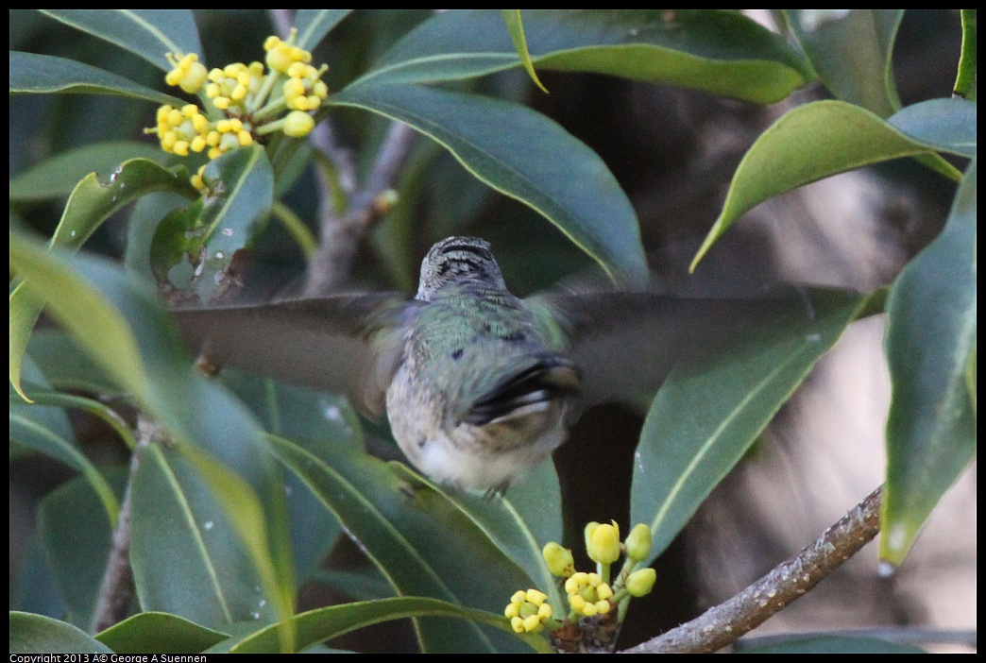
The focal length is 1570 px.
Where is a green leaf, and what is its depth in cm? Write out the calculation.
Pixel: (605, 49)
Edge pixels: (397, 45), (807, 65)
Apparent span = √((807 − 397)² + (65 − 45)²) = 410 px
True span ≈ 7.7 cm
Distance from the camera = focal length × true span / apparent span = 1570 × 7.7 / 410 = 29.5 cm
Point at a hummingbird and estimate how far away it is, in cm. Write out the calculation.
Pixel: (471, 355)
Edge pixels: (187, 339), (756, 315)
Apparent span = √((756 − 187)² + (339 − 315)²) = 570 px
True span ≈ 9.4 cm
Distance from the camera = focal length × true span / apparent span = 1570 × 9.4 / 570 = 25.9 cm
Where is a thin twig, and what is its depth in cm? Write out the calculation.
Pixel: (774, 587)
Edge pixels: (624, 653), (878, 516)
Apparent span = √((878 − 624)² + (653 − 516)²) = 289 px
True span ≈ 4.2 cm
Distance from the camera = focal length × true span / apparent span = 1570 × 4.2 / 289 = 22.8 cm
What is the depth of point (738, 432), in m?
0.28
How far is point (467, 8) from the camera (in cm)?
31.3
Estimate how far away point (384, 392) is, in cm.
27.6
